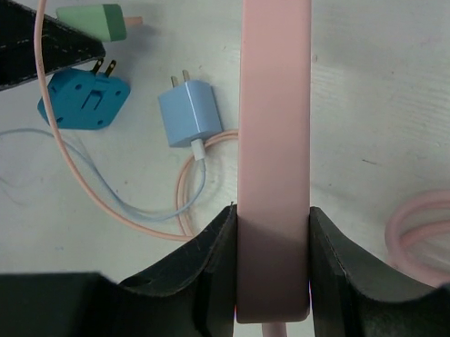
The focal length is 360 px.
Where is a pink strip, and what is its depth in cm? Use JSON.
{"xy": [275, 94], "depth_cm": 12.6}
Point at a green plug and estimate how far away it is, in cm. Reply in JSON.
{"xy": [103, 21], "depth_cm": 26.4}
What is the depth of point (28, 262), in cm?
42.0
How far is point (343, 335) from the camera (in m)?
0.07
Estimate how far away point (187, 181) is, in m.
0.31
